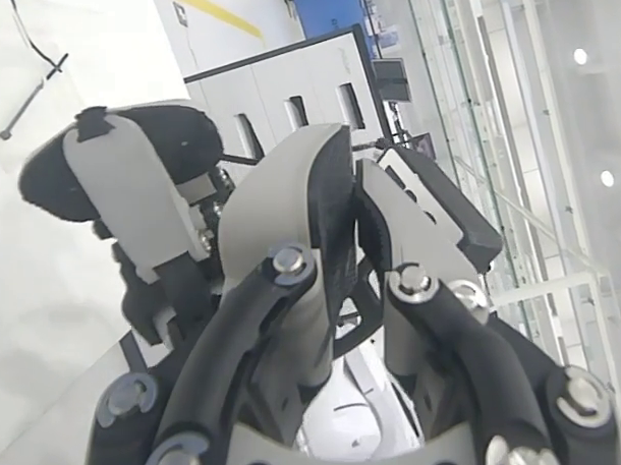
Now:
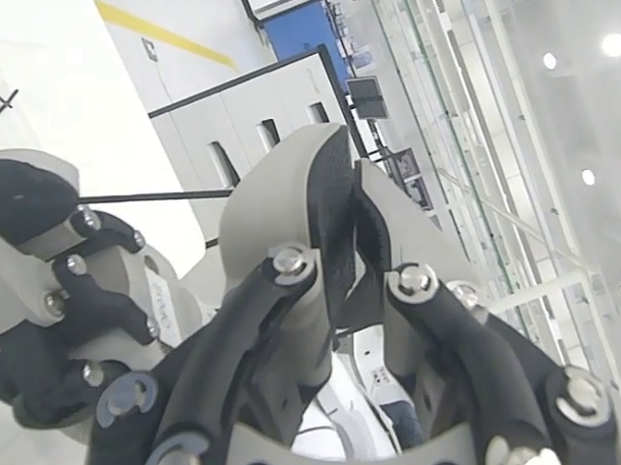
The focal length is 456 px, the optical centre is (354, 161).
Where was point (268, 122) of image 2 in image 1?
[296, 99]
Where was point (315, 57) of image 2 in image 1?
[348, 36]
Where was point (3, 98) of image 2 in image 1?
[54, 61]
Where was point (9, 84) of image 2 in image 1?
[60, 48]
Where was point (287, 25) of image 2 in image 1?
out of view
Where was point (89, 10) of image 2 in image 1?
out of view
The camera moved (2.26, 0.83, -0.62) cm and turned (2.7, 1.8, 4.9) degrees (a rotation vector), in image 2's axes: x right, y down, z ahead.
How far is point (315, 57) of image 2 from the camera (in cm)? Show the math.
In image 1: (348, 36)
Lens distortion: small
Corrected for the turn = (348, 36) rotated by (-2.7, -1.8, -4.9) degrees = (324, 60)
Parallax in x = 324 - 315 = 9 px, too small to triangulate
Depth by eye ≈ 112.7 cm
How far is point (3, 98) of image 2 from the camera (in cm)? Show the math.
In image 1: (54, 61)
Lens distortion: small
Corrected for the turn = (54, 61) rotated by (-2.7, -1.8, -4.9) degrees = (29, 108)
Parallax in x = 29 - 3 = 26 px
Pixels from centre = 29 - 354 = -325 px
Depth = (focal length · move right - pixels from centre · move ahead) / parallax = (456 · 2.26 - (-325) · (-0.62)) / 26 = (1030.56 - 201.5) / 26 = 829.06 / 26 = 31.9 cm
